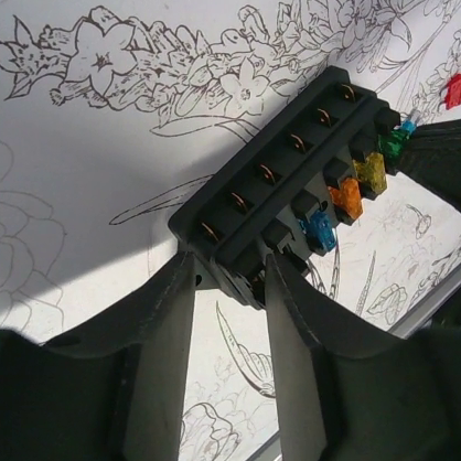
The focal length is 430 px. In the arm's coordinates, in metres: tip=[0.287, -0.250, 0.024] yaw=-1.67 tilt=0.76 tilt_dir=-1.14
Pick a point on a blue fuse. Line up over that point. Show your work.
Blue fuse: pixel (319, 228)
Spot straight below the gripper: (215, 260)
Gap right in the picture ≈ 0.037 m
Gap up in the picture ≈ 0.005 m
Picture right, in the arm's axes = (cos(yaw), sin(yaw)) = (cos(-1.67), sin(-1.67)) = (-0.099, -0.995)
Picture up, in the arm's axes = (-sin(yaw), cos(yaw)) = (0.995, -0.099)
Move = gap right × picture right + gap up × picture up = 0.037 × (-0.099, -0.995) + 0.005 × (0.995, -0.099) = (0.001, -0.037) m
Target = tip + move = (0.287, -0.250) + (0.001, -0.037) = (0.288, -0.287) m
Length of the move = √(0.001² + (-0.037)²) = 0.037 m
Lined up before moving (within 0.02 m)? 0.037 ≥ 0.02, so no
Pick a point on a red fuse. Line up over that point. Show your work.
Red fuse: pixel (457, 85)
Spot straight below the gripper: (215, 260)
Gap right in the picture ≈ 0.189 m
Gap up in the picture ≈ 0.027 m
Picture right, in the arm's axes = (cos(yaw), sin(yaw)) = (cos(-1.67), sin(-1.67)) = (-0.099, -0.995)
Picture up, in the arm's axes = (-sin(yaw), cos(yaw)) = (0.995, -0.099)
Move = gap right × picture right + gap up × picture up = 0.189 × (-0.099, -0.995) + 0.027 × (0.995, -0.099) = (0.008, -0.191) m
Target = tip + move = (0.287, -0.250) + (0.008, -0.191) = (0.295, -0.441) m
Length of the move = √(0.008² + (-0.191)²) = 0.191 m
Lined up before moving (within 0.02 m)? 0.191 ≥ 0.02, so no
